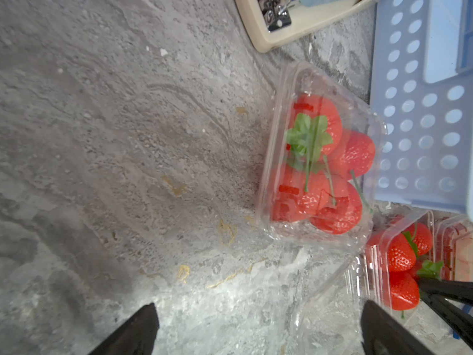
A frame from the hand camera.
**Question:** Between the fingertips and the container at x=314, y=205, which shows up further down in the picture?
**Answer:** The fingertips are further down in the picture.

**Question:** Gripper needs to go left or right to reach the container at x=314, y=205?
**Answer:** Hmm, right.

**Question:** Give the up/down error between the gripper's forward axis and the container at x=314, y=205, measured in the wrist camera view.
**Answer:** Moving 2.4 cm up aligns it.

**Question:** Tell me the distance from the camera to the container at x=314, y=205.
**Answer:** Roughly 12.7 cm.

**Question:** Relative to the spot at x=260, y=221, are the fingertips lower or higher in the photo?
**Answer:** The fingertips are lower in the photo.

